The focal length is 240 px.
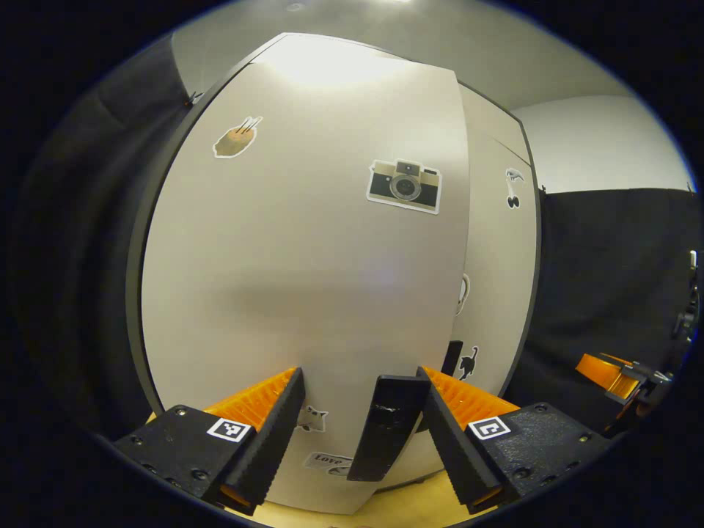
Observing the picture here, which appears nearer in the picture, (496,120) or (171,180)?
(171,180)

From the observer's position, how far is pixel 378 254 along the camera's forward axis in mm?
145

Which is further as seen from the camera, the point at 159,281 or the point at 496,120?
the point at 496,120

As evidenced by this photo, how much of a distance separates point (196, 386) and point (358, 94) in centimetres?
30.5

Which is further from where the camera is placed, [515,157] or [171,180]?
[515,157]

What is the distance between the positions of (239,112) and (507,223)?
0.344 meters

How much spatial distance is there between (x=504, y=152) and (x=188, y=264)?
429 millimetres

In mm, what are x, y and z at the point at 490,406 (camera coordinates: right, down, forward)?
(64, 75, 75)

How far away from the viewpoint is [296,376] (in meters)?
0.126

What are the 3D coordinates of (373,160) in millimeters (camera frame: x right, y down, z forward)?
(15, -81, 148)

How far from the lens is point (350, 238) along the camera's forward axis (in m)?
0.144

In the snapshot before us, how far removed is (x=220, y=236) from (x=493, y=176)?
326mm

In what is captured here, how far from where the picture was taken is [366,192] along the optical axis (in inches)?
5.78

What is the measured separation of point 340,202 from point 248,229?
0.207 ft

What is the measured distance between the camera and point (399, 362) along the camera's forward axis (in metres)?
0.142

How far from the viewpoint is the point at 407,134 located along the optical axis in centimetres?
15.1

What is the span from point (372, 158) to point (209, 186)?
0.120 m

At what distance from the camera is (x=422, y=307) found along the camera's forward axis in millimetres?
145

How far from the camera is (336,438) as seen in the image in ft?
0.448

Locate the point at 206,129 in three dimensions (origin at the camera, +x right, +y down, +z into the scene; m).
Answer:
(-0.127, -0.133, 0.141)

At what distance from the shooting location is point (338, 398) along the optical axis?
13.8cm
